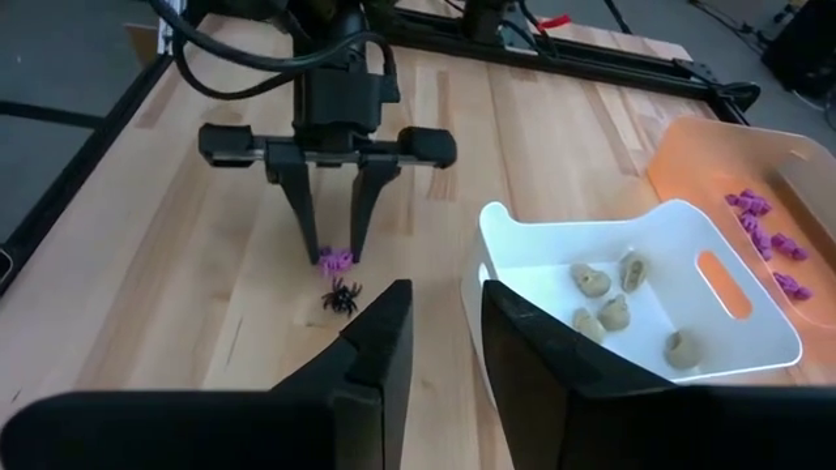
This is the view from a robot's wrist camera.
Forward gap along the tool axis between gripper tips and the white tray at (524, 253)? In millimetres, please.
The white tray is 225 mm ahead.
my fingertips and the small black toy spider, less than 100 mm apart? Answer yes or no.
no
Should you shift left or right to be lined up with the white tray?
Should be right.
